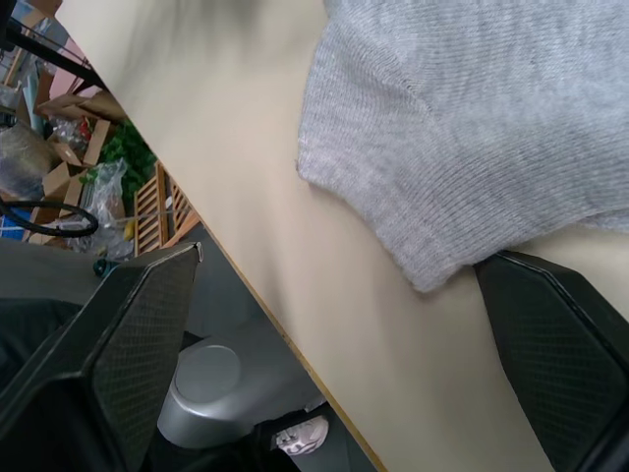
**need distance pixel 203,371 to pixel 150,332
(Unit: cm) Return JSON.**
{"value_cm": 27.9}

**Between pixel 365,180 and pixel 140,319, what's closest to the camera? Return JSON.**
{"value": "pixel 140,319"}

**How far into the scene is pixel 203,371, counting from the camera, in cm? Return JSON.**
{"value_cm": 32.4}

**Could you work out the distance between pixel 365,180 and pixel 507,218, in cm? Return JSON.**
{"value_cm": 3.8}

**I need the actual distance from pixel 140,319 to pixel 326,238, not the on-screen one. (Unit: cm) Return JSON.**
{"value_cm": 6.6}

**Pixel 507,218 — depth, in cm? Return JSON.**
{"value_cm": 8.2}

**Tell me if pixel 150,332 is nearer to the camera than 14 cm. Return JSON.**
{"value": true}

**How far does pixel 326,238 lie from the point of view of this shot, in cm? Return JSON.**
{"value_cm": 12.1}

